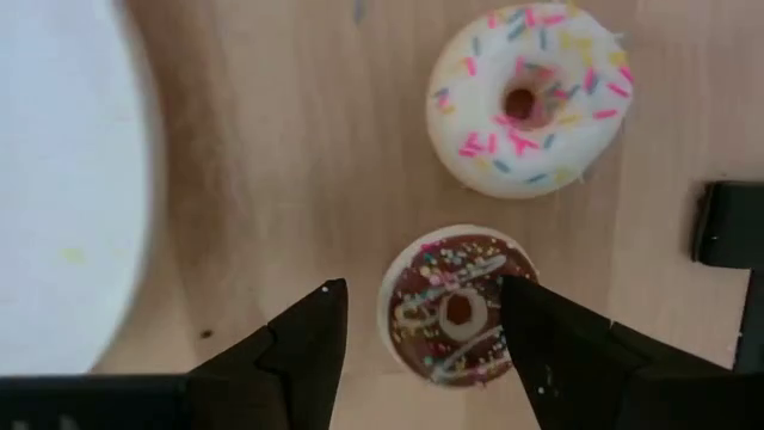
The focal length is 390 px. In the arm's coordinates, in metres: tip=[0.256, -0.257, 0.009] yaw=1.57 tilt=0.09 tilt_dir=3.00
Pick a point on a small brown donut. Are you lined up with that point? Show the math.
Small brown donut: at (457, 313)
Going straight down, the gripper lands at: (421, 286)
Gap right in the image: about 0.010 m
Gap up in the image: about -0.007 m
Image right, in the arm's axes = (cos(yaw), sin(yaw)) = (cos(1.57), sin(1.57)) = (0.001, 1.000)
Image up, in the arm's axes = (-sin(yaw), cos(yaw)) = (-1.000, 0.001)
Move = gap right * image right + gap up * image up = 0.010 * (0.001, 1.000) + (-0.007) * (-1.000, 0.001) = (0.007, 0.010) m
Target = tip + move = (0.256, -0.257) + (0.007, 0.010) = (0.263, -0.247) m
Length of the move = sqrt(0.007^2 + 0.010^2) = 0.012 m
Lined up (within 0.02 m)? 0.012 < 0.02, so yes
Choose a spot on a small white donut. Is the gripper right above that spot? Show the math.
Small white donut: at (524, 102)
Going straight down, the gripper lands at: (421, 286)
Gap right in the image: about 0.029 m
Gap up in the image: about 0.050 m
Image right, in the arm's axes = (cos(yaw), sin(yaw)) = (cos(1.57), sin(1.57)) = (0.001, 1.000)
Image up, in the arm's axes = (-sin(yaw), cos(yaw)) = (-1.000, 0.001)
Move = gap right * image right + gap up * image up = 0.029 * (0.001, 1.000) + 0.050 * (-1.000, 0.001) = (-0.050, 0.029) m
Target = tip + move = (0.256, -0.257) + (-0.050, 0.029) = (0.206, -0.228) m
Length of the move = sqrt((-0.050)^2 + 0.029^2) = 0.058 m
Lined up (within 0.02 m)? 0.058 >= 0.02, so no
